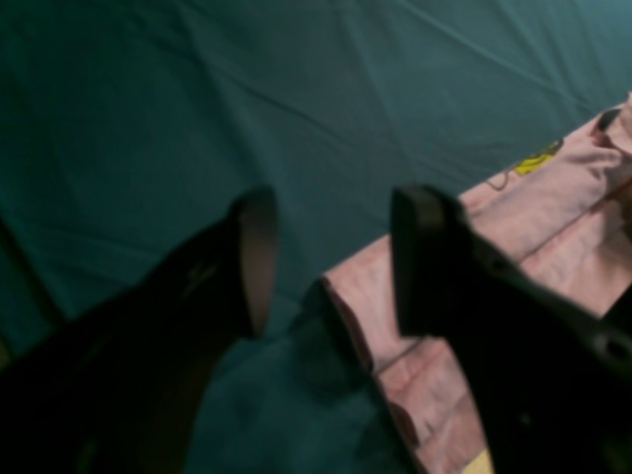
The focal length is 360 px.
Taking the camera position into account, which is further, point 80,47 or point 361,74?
point 361,74

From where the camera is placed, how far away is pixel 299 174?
0.28m

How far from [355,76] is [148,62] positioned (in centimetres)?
16.2

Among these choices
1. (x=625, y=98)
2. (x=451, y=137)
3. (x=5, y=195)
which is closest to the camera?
(x=5, y=195)

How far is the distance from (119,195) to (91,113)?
0.06 metres

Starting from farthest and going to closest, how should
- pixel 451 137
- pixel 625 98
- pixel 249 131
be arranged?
pixel 625 98
pixel 451 137
pixel 249 131

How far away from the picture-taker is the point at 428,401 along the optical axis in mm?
269

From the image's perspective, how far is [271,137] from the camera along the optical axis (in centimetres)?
28.0

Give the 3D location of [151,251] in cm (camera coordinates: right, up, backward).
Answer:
(-10.7, -0.9, -24.3)

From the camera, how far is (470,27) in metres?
0.37

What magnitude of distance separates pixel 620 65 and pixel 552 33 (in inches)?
5.56

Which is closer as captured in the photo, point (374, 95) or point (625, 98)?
point (374, 95)

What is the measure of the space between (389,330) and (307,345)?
64 mm

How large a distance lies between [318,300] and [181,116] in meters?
0.17

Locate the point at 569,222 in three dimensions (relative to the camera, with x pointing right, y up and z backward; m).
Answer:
(0.284, 0.017, -0.377)

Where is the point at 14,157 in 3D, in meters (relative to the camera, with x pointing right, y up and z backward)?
(-0.176, 0.047, -0.224)

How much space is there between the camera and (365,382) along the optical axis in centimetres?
27.9

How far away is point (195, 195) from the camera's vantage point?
0.841ft

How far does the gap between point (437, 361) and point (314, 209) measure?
16.0 centimetres

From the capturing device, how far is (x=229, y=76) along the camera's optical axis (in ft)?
0.90

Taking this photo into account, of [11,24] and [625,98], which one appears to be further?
[625,98]

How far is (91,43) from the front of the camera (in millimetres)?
245

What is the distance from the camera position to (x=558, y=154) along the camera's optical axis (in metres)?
0.39
